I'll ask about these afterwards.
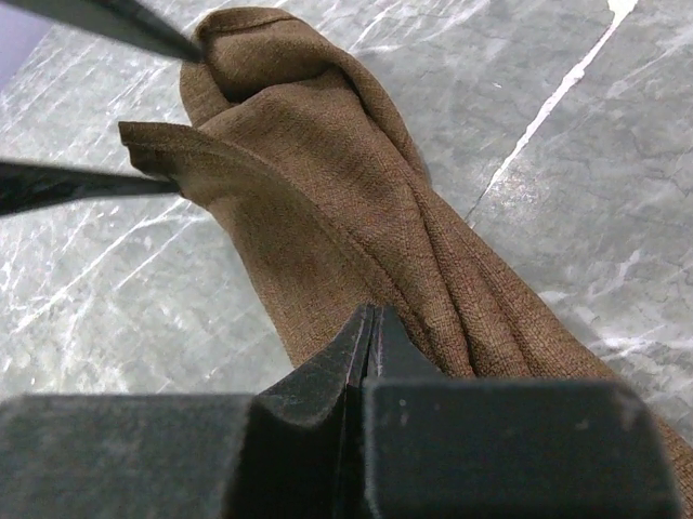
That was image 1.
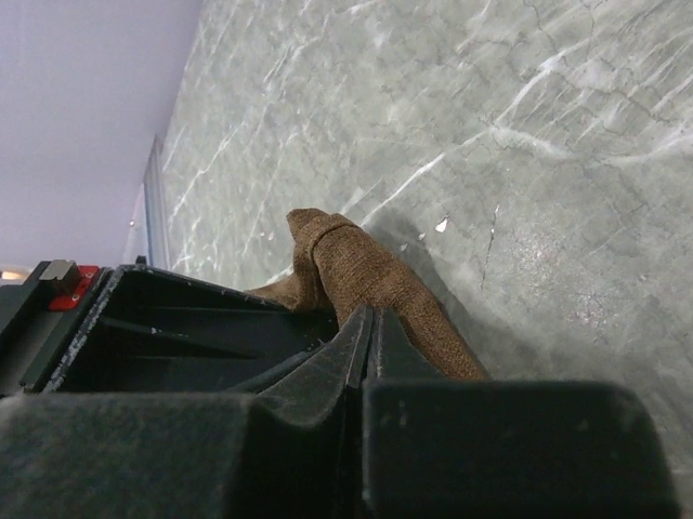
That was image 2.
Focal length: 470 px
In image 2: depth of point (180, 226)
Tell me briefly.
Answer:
Point (180, 226) sits 47.3 cm from the camera.
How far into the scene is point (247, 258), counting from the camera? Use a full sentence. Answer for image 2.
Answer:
The estimated depth of point (247, 258) from the camera is 31.0 cm.
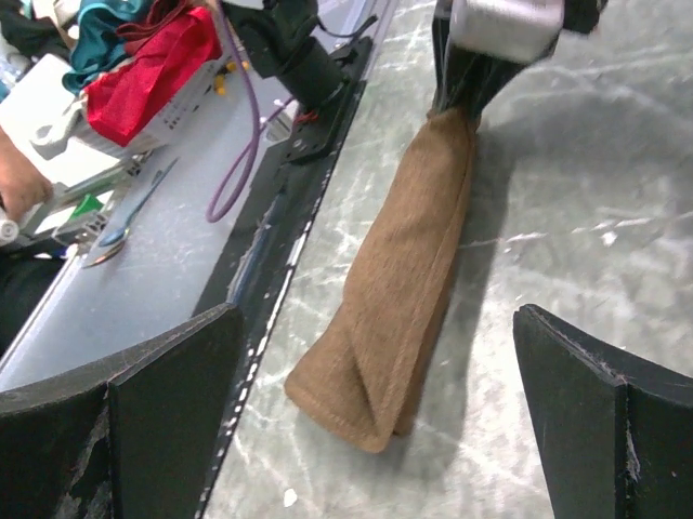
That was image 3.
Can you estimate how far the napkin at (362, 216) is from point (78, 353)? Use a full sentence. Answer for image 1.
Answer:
The vector from point (78, 353) to the napkin at (362, 216) has a length of 18.4 cm.
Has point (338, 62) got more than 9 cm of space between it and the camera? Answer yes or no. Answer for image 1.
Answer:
Yes.
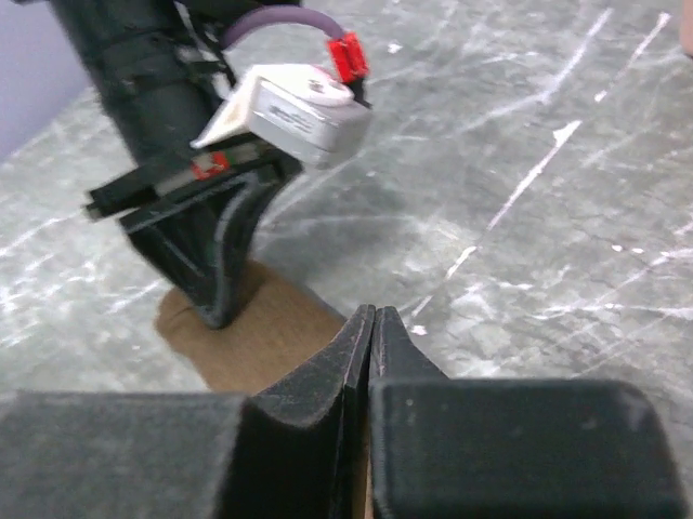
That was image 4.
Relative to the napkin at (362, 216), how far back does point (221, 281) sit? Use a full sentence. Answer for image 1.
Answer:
Measured from the camera, point (221, 281) sits behind the napkin at (362, 216) by 5.4 cm.
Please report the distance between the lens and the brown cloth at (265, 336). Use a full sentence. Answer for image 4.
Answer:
The scene depth at the brown cloth at (265, 336) is 29.2 cm.
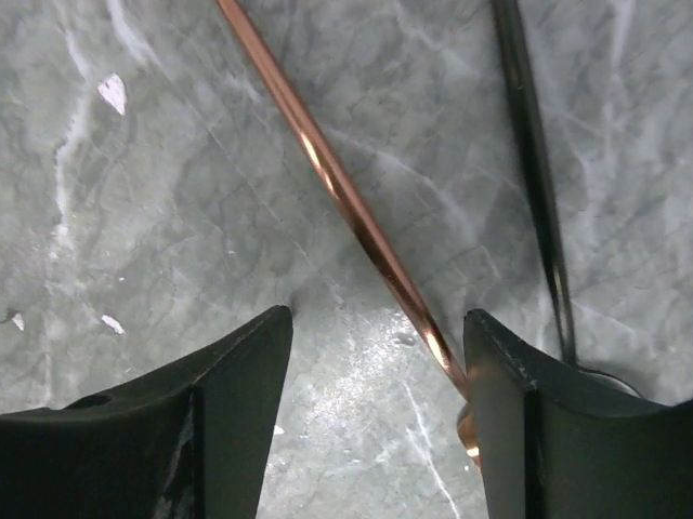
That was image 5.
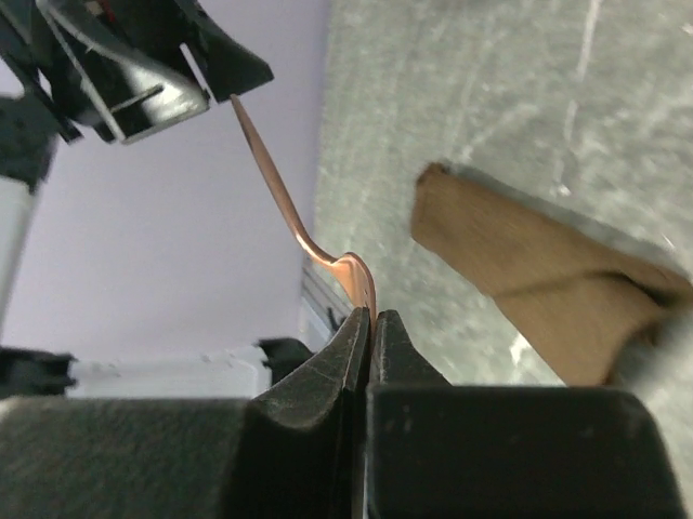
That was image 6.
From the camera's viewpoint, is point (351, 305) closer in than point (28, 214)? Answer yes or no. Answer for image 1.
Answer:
Yes.
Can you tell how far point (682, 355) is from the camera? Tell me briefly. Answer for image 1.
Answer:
The range from the camera to point (682, 355) is 11.3 cm.
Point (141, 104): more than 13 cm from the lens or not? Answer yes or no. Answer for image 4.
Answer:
Yes.
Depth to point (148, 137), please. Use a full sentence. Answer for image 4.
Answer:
The distance from the camera to point (148, 137) comes out to 24.4 cm.
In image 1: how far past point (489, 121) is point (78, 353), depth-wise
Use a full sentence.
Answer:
The depth gap between point (489, 121) and the farther point (78, 353) is 8.8 cm.
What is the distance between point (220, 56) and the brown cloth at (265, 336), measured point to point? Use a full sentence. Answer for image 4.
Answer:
distance from point (220, 56) to the brown cloth at (265, 336) is roughly 16.3 cm
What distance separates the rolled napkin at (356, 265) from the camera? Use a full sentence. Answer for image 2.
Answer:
The rolled napkin at (356, 265) lies at roughly 15.7 cm from the camera.
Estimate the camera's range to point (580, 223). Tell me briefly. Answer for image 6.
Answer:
In camera coordinates, point (580, 223) has a depth of 31.5 cm.
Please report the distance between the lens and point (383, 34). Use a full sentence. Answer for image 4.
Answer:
From where the picture was taken, point (383, 34) is about 41.8 cm away.
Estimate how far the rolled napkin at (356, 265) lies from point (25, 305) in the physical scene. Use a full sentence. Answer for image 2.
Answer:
Measured point to point, point (25, 305) and the rolled napkin at (356, 265) are 9.7 cm apart.
